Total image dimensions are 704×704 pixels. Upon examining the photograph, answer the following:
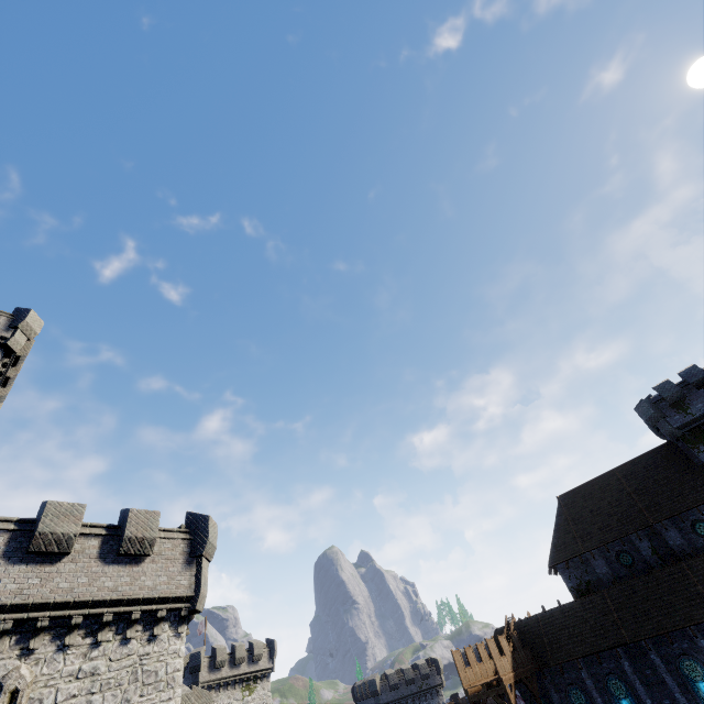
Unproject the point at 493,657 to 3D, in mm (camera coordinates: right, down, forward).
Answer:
(9926, 21436, 24719)

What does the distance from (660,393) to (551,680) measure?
25061 millimetres

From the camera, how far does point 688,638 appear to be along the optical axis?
23547 millimetres

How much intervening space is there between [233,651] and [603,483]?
46728mm

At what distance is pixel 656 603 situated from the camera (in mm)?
25453

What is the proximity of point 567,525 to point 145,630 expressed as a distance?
117ft

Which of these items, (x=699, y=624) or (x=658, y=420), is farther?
(x=658, y=420)

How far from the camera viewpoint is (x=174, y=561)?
16.1m

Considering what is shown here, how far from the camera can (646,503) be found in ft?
98.6

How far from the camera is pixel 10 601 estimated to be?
11914 millimetres

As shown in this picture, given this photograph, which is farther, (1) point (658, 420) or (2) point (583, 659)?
(1) point (658, 420)

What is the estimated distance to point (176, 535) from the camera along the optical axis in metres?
16.8

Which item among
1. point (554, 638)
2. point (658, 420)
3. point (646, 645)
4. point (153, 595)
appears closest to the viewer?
point (153, 595)

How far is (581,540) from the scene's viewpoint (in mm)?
31844

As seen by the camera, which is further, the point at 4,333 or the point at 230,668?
the point at 230,668

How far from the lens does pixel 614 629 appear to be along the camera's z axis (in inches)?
1029

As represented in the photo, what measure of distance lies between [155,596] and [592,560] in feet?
112

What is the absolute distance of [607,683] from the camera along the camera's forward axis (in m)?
25.4

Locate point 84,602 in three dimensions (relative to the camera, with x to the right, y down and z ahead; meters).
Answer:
(-10.01, 9.35, 13.16)

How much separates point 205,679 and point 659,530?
159 feet

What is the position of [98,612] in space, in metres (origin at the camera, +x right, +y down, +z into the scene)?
(-9.60, 9.85, 13.33)

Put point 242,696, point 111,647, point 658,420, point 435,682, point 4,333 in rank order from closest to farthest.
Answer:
point 111,647, point 4,333, point 658,420, point 242,696, point 435,682

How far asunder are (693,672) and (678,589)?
464cm
